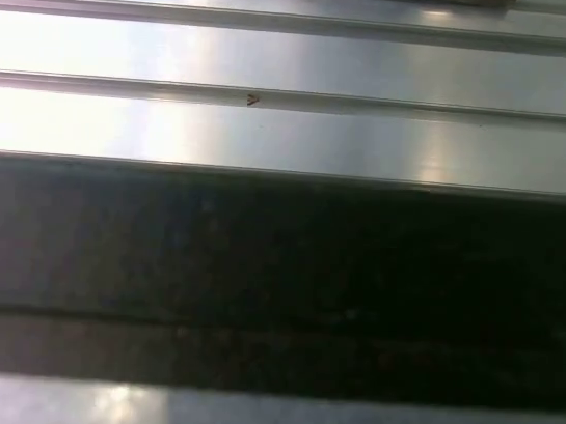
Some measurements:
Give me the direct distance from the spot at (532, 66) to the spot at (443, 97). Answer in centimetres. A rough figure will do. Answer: about 5 centimeters
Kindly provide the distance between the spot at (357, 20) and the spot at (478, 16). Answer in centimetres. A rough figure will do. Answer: about 6 centimeters
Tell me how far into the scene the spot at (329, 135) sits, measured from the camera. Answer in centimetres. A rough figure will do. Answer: about 20 centimeters
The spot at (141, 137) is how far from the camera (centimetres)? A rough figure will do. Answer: about 20 centimeters
